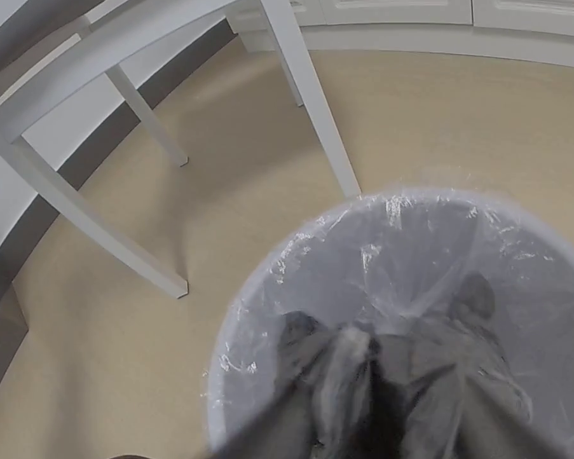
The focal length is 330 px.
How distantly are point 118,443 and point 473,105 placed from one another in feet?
2.831

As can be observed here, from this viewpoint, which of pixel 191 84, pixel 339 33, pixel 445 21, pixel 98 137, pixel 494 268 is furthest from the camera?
pixel 191 84

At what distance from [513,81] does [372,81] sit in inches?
12.82

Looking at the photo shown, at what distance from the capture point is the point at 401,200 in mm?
200

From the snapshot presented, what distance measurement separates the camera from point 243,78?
0.984 meters

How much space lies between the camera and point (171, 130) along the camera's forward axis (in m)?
0.971

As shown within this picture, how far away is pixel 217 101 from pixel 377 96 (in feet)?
1.660

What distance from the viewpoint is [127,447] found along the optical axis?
0.461 metres

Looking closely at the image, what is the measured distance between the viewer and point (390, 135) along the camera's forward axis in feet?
1.919

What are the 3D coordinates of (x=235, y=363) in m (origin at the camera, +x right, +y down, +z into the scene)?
(-0.033, 0.080, 0.198)

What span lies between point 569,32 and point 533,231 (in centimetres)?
62.9

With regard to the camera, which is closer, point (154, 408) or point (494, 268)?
point (494, 268)

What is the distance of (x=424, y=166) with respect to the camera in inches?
20.02

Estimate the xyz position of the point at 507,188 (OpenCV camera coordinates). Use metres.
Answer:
(0.327, -0.059, 0.417)

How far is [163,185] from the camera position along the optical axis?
0.802 meters

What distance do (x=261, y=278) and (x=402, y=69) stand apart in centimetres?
69.2

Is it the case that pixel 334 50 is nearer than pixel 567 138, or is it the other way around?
pixel 567 138

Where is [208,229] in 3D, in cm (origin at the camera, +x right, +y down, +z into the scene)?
(-15.1, 0.1, 64.3)

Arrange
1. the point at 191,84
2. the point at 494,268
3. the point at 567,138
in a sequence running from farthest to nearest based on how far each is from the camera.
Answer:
the point at 191,84
the point at 567,138
the point at 494,268

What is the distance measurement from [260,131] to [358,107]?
0.234 m

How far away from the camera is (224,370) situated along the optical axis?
7.58 inches

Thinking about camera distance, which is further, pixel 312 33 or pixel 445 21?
pixel 312 33

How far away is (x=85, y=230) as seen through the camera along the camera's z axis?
0.426 m
